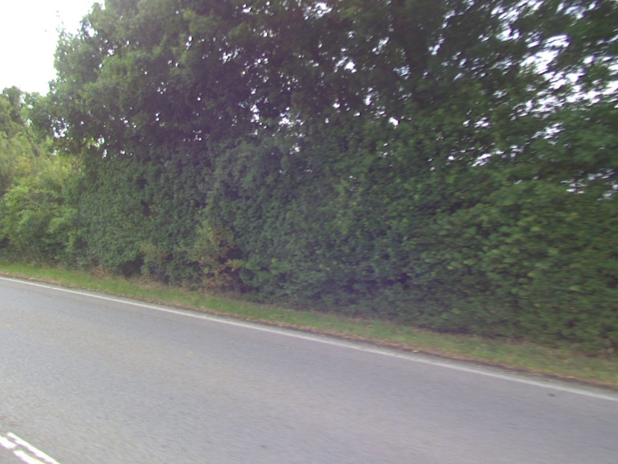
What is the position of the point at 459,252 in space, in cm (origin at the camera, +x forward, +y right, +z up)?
(733, 206, -26)

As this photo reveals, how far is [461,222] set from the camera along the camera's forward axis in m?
7.25

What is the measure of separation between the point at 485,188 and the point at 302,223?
3015 mm

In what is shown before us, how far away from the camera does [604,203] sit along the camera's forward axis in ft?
20.9

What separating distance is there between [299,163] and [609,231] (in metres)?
4.40

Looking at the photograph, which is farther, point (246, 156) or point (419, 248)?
point (246, 156)

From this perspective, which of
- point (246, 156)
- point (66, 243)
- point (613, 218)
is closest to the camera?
point (613, 218)

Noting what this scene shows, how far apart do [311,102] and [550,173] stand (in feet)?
12.0

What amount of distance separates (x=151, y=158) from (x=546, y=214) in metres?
8.12

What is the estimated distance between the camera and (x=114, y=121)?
11.4 meters

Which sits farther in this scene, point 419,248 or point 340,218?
point 340,218

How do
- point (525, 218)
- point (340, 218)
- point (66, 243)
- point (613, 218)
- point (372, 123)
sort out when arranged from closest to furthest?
point (613, 218) < point (525, 218) < point (372, 123) < point (340, 218) < point (66, 243)

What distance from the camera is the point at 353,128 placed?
323 inches

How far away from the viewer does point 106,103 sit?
36.7 ft

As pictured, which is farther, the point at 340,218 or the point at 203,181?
the point at 203,181

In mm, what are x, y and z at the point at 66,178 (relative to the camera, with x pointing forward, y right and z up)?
(13707, -6974, 1469)

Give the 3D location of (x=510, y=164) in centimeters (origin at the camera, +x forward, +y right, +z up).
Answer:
(673, 254, 85)

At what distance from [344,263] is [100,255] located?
7243mm

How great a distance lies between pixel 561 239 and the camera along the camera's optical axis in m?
6.65

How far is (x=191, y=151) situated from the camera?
33.9ft

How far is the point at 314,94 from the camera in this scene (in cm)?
853

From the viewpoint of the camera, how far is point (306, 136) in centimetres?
864

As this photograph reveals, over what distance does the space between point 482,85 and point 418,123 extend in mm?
941
